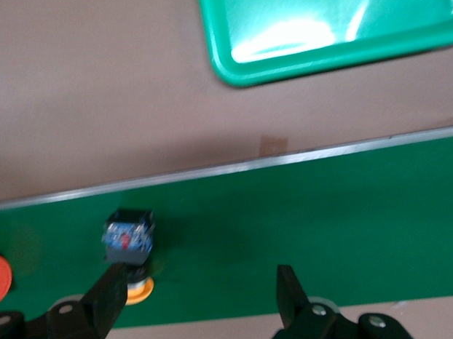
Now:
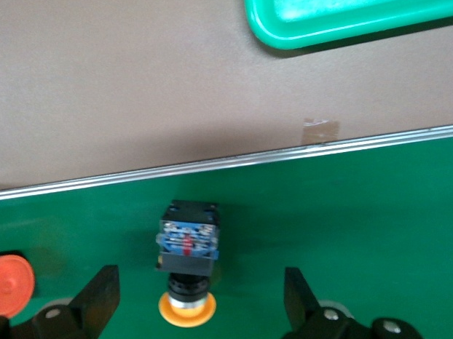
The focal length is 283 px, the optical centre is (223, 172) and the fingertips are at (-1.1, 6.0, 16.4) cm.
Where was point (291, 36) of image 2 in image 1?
[245, 74]
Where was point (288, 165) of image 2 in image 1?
[242, 174]
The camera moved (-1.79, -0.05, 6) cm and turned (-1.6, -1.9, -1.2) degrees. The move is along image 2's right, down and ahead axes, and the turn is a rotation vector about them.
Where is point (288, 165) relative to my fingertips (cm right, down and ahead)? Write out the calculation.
Match in image 1: (242, 174)
Lens distortion: small
Corrected for the turn = (242, 174) rotated by (1.6, 1.9, 1.2) degrees = (251, 167)
Disparity in x = 251 - 288 = -37 px
Pixels from centre = 251 - 223 = 28 px
Depth = (focal length * move right - pixels from centre * move ahead) / disparity = (283 * (-1.79) - 28 * 6) / (-37) = (-506.57 - 168) / (-37) = -674.57 / (-37) = 18.2 cm
Right of the camera = (x - centre x) * depth / focal length = (288 - 223) * 18.2 / 283 = 4.2 cm
Down from the camera = (y - centre y) * depth / focal length = (165 - 172) * 18.2 / 283 = -0.5 cm
Offset = (right, down, depth) - fingertips = (4.2, -0.5, 18.2) - (-1.1, 6.0, 16.4) = (5.3, -6.5, 1.8) cm
Between the fingers? no
